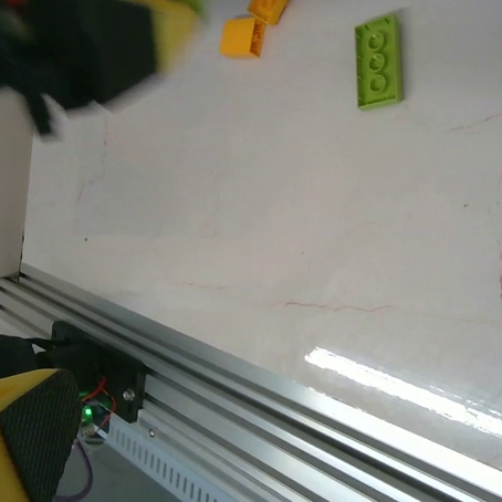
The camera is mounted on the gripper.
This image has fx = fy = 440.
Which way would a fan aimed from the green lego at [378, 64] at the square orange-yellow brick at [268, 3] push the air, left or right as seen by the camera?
Left.
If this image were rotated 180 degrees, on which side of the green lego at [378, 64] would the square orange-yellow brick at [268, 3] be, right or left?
Right.
